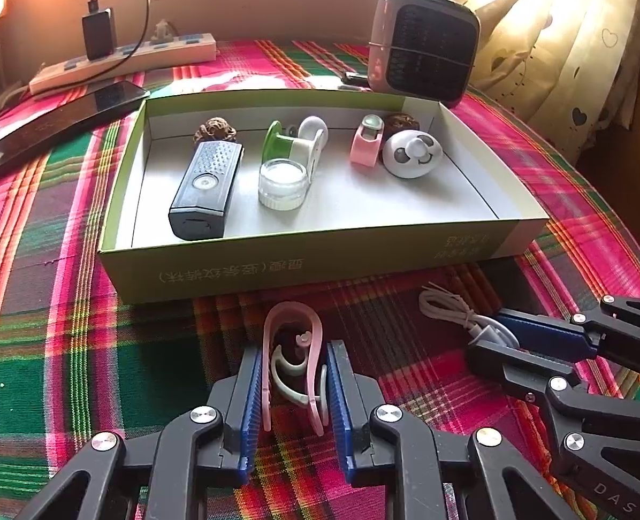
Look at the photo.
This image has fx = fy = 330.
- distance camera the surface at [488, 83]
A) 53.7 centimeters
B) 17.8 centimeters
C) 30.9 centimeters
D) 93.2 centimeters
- A)
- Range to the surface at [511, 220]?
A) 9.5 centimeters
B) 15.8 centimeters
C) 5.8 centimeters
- B)
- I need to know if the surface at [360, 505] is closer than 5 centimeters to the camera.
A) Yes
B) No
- B)
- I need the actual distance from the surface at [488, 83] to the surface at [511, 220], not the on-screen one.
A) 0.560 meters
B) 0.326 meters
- A)
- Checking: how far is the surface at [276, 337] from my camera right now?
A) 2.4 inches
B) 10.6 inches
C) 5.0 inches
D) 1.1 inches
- C)
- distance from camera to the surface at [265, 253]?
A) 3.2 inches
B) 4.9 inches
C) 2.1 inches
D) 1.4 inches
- B)
